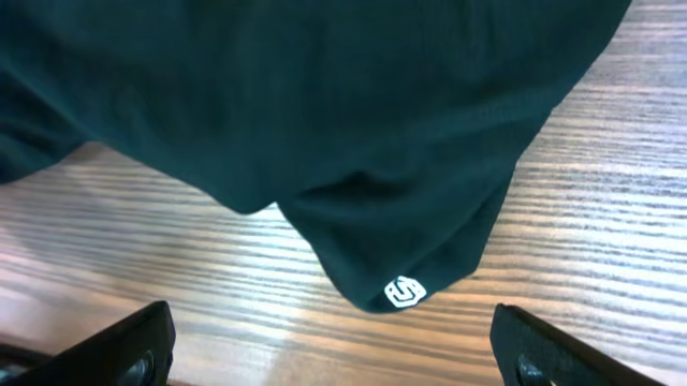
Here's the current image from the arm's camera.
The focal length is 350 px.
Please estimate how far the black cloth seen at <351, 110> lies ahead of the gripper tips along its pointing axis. roughly 63 millimeters
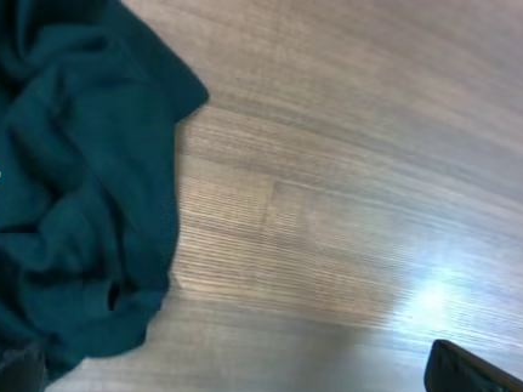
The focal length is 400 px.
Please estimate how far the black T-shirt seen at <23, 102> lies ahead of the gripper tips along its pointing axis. roughly 143 millimeters
